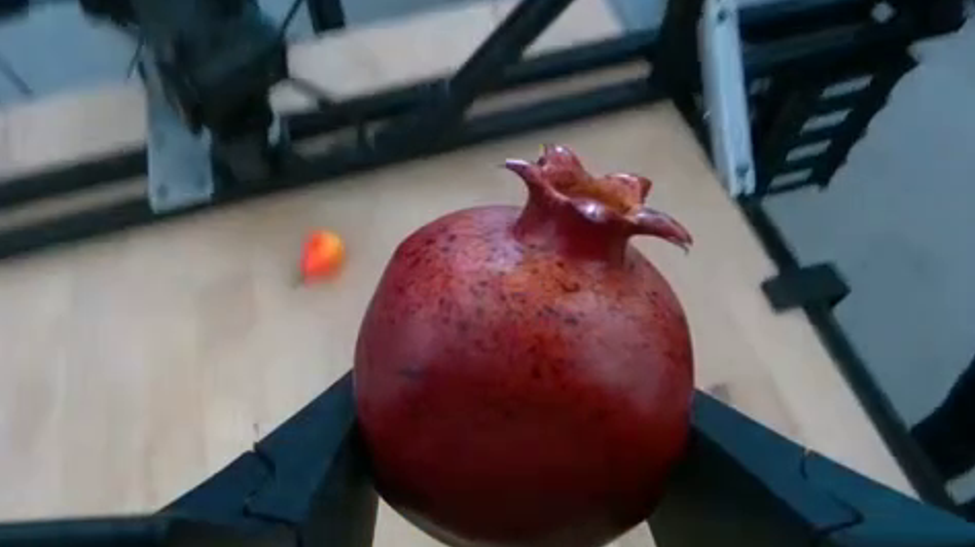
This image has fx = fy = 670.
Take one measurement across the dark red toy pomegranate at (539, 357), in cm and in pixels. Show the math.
True size ≈ 4.2 cm
Edge pixels: (354, 357), (692, 357)
Size in pixels = 692 - 354 = 338 px
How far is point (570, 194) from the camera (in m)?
0.078
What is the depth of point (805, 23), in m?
0.599
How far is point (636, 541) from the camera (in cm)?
39.4
